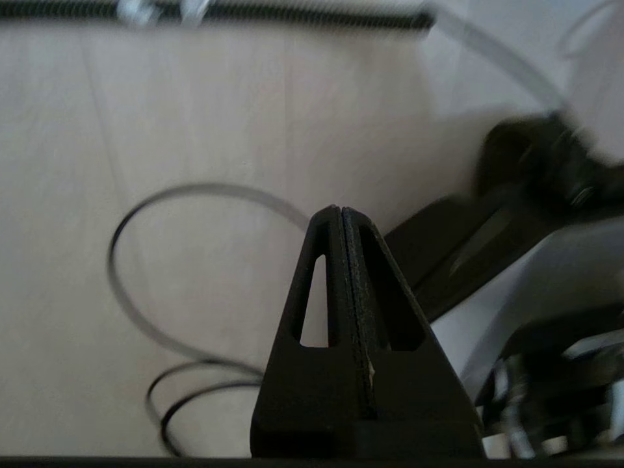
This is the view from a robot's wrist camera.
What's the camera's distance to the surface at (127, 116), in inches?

Close to 19.0 in.

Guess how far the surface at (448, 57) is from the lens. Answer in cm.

Roughly 50.3 cm from the viewpoint.

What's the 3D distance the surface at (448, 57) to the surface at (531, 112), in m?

Somewhere around 0.145 m.

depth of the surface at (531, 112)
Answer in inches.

Around 21.9 in.

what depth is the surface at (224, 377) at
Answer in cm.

Estimated at 75.8 cm.

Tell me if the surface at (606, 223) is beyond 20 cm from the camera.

Yes.

